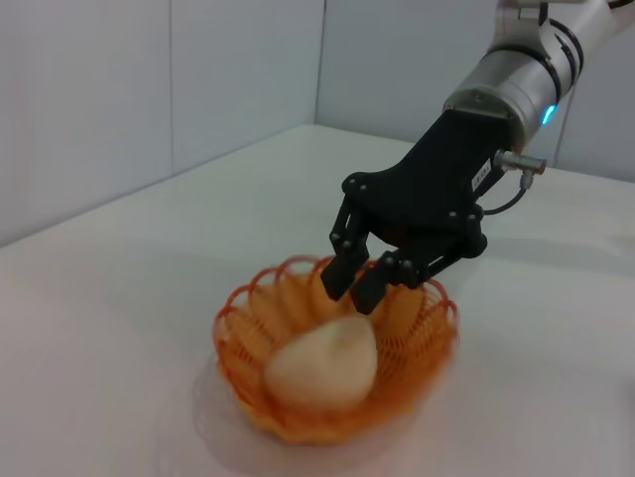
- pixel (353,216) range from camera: 35 centimetres
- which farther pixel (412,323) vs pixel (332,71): pixel (332,71)
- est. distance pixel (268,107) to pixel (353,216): 54 centimetres
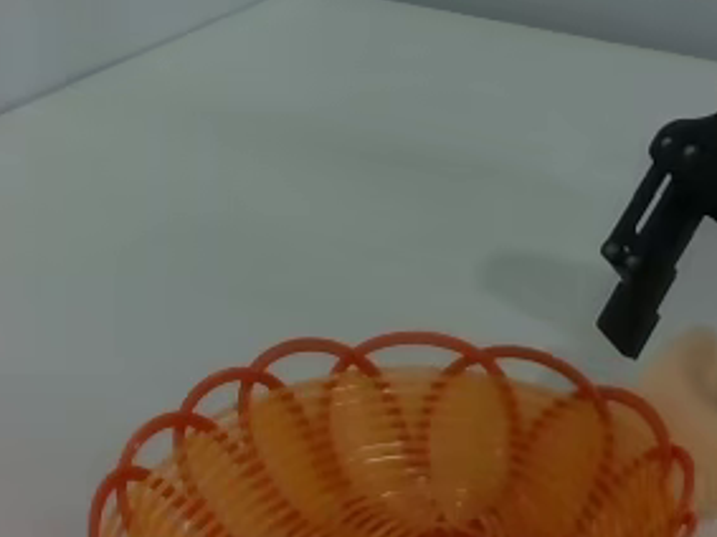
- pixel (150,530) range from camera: 40 centimetres
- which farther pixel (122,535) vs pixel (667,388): pixel (667,388)
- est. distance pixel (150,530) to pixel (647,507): 13 centimetres
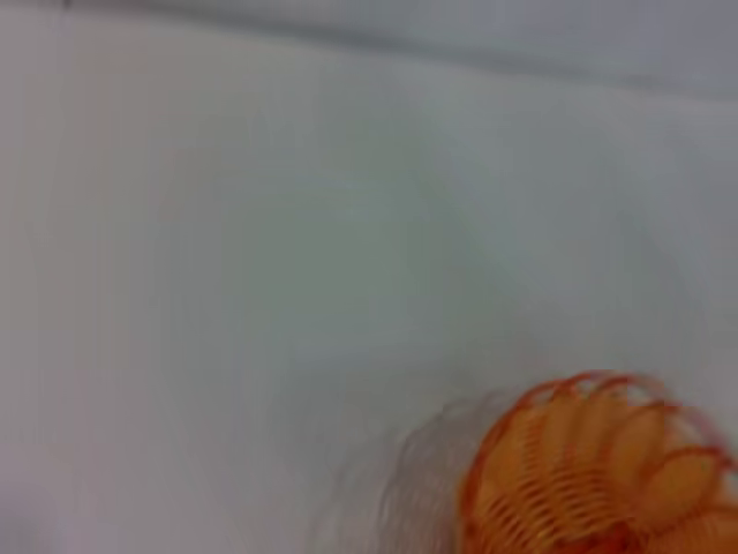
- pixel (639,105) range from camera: 56 centimetres
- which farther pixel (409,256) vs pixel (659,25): pixel (659,25)
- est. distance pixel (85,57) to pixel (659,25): 44 centimetres
